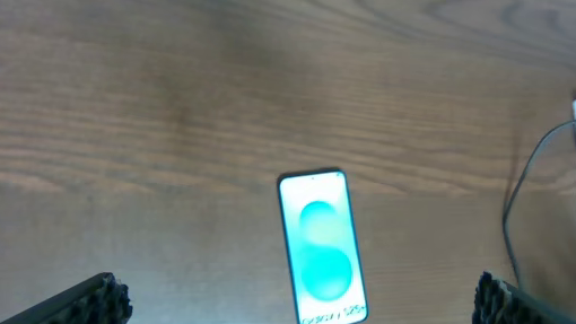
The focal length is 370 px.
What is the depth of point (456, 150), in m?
0.459
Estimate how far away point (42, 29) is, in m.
0.332
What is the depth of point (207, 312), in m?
0.337
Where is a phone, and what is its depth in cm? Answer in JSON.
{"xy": [322, 248], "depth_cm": 37.3}
